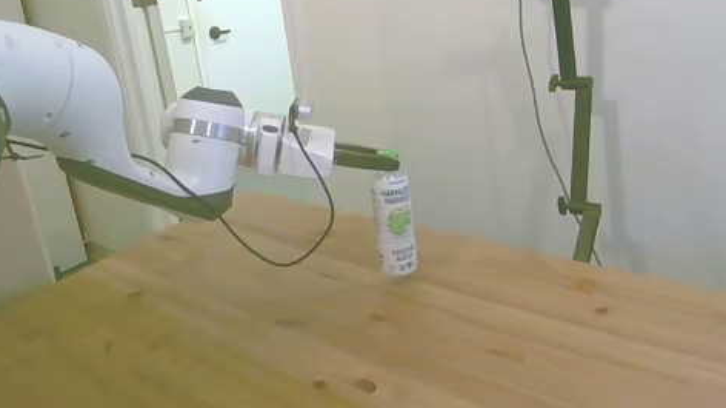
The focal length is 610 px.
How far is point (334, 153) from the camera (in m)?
0.89
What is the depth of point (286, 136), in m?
0.85
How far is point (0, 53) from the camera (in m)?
0.55
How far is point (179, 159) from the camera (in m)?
0.79
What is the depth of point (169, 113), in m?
0.88
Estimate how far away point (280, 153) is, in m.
0.84
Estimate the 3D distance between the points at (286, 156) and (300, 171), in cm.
2.8
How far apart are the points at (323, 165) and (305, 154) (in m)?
0.03
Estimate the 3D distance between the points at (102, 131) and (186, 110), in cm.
16.6
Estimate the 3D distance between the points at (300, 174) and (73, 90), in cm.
33.0
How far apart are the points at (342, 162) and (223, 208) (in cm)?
19.1
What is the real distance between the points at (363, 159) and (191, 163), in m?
0.26
